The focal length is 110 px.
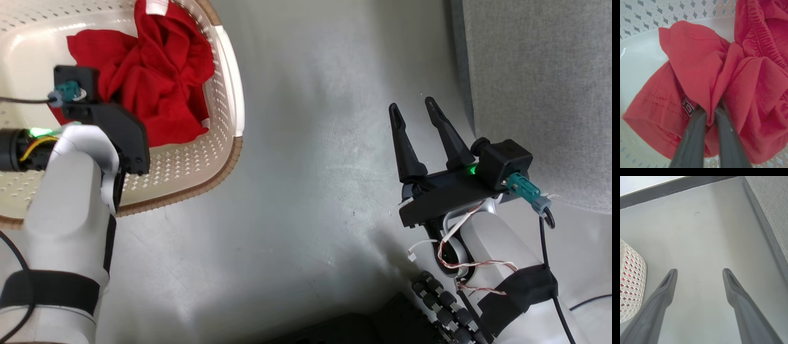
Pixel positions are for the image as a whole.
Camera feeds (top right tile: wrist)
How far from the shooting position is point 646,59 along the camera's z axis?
17.9 centimetres

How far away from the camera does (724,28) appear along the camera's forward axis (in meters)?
0.172

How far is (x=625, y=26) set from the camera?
159mm

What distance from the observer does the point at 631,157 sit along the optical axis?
169 mm

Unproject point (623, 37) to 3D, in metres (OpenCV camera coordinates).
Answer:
(-0.117, -0.068, 0.170)

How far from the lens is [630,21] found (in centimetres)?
15.4

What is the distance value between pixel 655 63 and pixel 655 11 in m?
0.069

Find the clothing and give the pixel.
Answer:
[759, 76]

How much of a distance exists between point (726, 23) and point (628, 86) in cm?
17.8

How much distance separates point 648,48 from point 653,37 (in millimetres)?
19

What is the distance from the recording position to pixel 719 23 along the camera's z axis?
17.0 cm

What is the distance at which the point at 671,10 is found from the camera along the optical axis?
0.502ft

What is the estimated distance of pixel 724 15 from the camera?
0.163 meters

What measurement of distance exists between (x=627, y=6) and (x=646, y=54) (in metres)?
0.063

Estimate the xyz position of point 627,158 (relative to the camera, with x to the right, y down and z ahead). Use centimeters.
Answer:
(-11.4, 11.1, 16.4)
